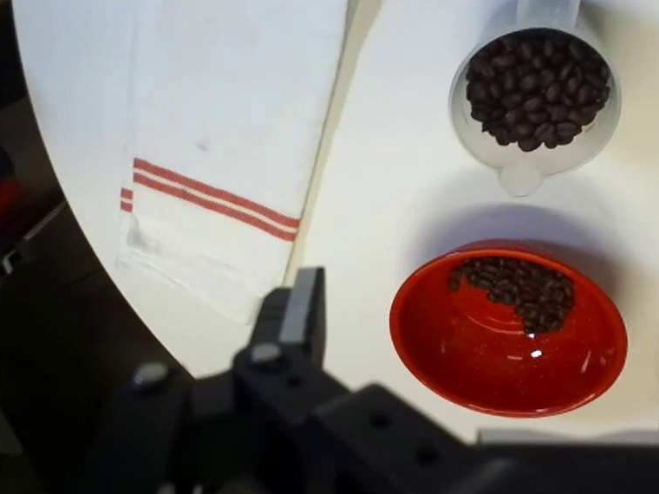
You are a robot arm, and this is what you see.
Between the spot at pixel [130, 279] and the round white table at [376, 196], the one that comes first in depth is the round white table at [376, 196].
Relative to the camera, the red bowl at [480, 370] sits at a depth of 515 millimetres.
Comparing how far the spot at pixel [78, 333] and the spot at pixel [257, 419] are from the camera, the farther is the spot at pixel [78, 333].
